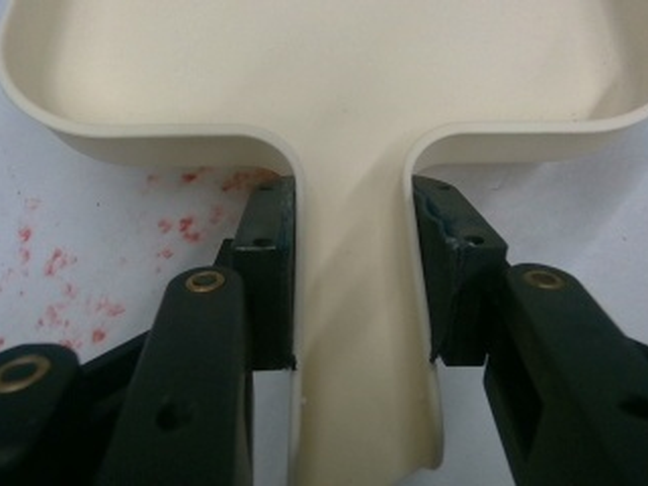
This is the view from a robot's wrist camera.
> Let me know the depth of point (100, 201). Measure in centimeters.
14.1 centimeters
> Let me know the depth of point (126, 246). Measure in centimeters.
13.9 centimeters
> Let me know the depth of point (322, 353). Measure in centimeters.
9.9 centimeters
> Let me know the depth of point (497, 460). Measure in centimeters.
12.7 centimeters
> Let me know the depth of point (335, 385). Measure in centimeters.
9.7 centimeters
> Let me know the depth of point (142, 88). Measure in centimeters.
12.7 centimeters
